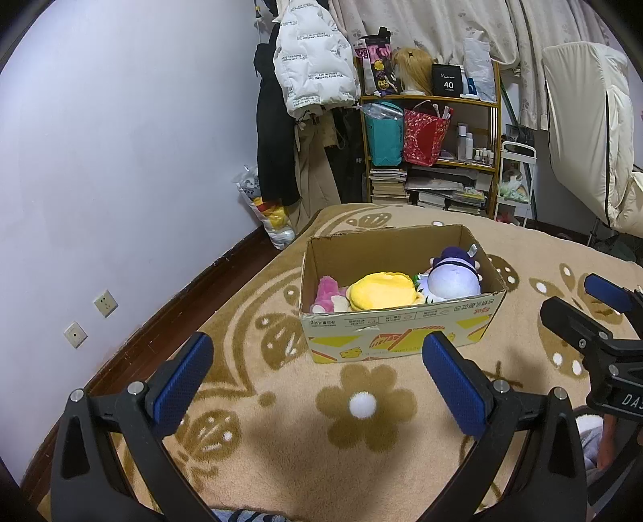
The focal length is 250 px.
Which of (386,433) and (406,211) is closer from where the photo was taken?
(386,433)

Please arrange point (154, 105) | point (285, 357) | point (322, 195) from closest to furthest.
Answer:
1. point (285, 357)
2. point (154, 105)
3. point (322, 195)

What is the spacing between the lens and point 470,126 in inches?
39.11

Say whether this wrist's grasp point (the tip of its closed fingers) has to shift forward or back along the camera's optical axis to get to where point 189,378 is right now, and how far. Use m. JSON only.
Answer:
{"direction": "back", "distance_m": 0.053}

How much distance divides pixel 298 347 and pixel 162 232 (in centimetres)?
90.3

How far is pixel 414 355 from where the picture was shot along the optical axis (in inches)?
11.82

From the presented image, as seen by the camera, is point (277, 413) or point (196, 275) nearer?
point (277, 413)

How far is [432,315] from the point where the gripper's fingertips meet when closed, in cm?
16.7

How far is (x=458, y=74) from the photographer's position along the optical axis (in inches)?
29.42

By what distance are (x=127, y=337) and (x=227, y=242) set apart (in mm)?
719

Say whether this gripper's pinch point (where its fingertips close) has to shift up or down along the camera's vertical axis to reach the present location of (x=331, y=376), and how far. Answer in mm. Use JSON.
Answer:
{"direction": "down", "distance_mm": 112}

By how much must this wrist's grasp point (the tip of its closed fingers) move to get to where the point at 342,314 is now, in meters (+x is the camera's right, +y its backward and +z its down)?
(0.024, -0.110, 0.016)

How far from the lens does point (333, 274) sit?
396 millimetres

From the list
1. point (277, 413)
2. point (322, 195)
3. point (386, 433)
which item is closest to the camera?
point (386, 433)

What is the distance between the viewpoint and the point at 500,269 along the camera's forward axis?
1.280 feet

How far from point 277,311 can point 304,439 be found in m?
0.226

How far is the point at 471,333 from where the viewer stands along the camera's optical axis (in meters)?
0.275

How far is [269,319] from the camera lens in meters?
0.399

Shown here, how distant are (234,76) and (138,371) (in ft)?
4.953

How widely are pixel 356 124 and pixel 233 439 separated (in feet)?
4.522

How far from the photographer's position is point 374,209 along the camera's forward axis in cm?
68.7

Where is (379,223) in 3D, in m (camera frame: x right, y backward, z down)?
(0.153, -0.607, -0.097)

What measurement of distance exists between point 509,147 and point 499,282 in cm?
105.2

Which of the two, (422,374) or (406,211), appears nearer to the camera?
(422,374)

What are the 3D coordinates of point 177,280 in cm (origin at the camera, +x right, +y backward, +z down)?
(-66.5, -104.0, 8.9)

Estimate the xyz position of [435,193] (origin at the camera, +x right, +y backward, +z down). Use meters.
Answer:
(0.599, -1.143, -0.352)

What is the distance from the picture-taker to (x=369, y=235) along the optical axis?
34.9 cm
